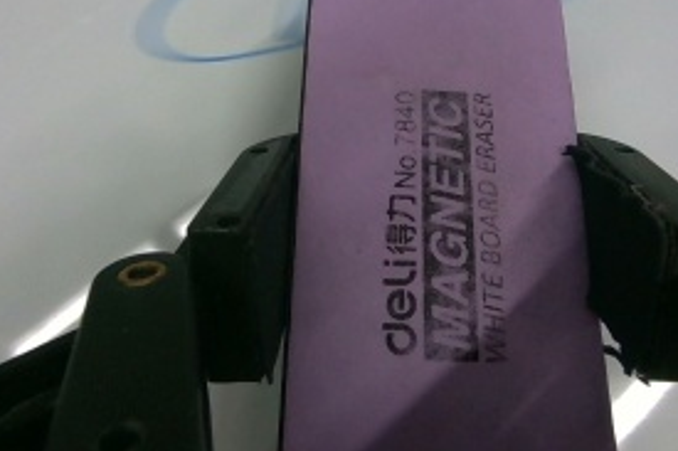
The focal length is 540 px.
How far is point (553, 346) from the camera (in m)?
0.077
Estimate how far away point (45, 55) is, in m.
0.132
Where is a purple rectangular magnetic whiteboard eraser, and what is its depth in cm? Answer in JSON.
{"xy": [445, 343], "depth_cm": 7.6}
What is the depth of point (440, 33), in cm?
9.4
